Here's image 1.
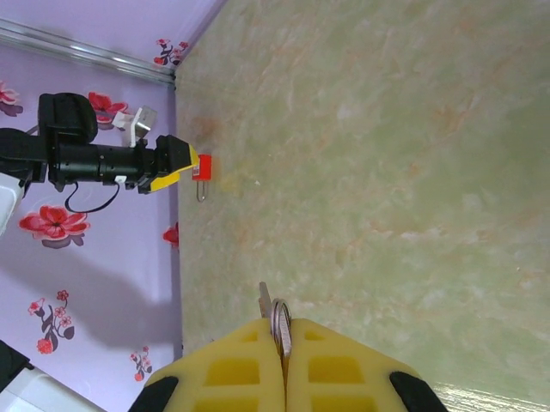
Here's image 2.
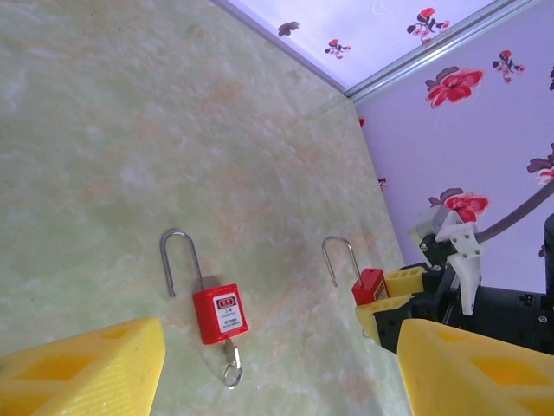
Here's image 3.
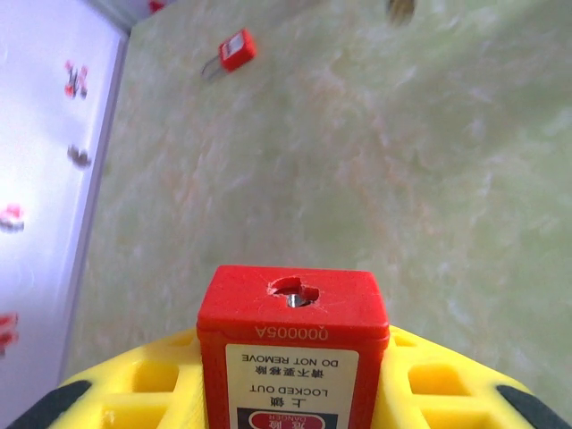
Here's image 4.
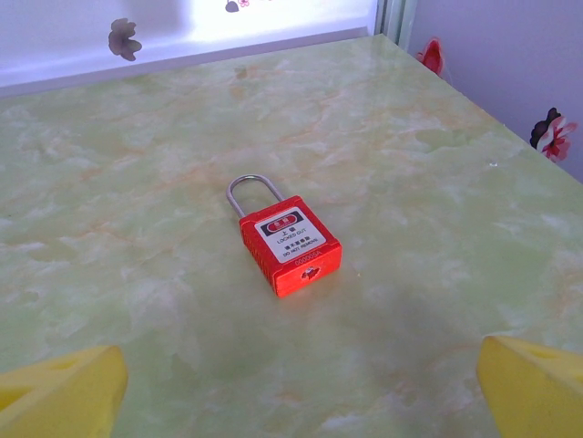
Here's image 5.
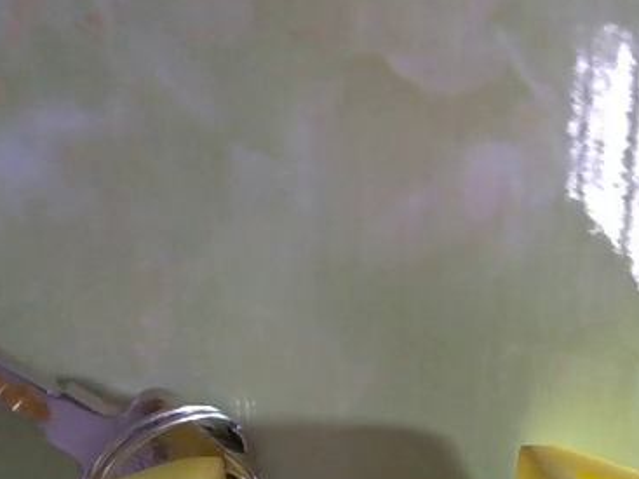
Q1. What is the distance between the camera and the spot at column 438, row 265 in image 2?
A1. 27.8cm, roughly.

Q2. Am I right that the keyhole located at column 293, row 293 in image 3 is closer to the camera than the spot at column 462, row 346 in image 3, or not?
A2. yes

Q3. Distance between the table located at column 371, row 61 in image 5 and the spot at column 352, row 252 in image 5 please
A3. Best guess: 2.4cm.

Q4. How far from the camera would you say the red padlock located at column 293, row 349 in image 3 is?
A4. About 7.0cm from the camera.

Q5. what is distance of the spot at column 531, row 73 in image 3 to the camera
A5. The depth is 29.2cm.

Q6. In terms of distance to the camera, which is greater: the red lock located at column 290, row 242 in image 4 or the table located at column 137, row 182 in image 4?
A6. The table lies farther out.

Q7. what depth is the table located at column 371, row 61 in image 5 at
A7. Approximately 8.0cm.

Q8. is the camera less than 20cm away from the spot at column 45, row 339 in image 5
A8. yes

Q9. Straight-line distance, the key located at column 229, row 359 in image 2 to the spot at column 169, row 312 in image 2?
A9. They're about 7.2cm apart.

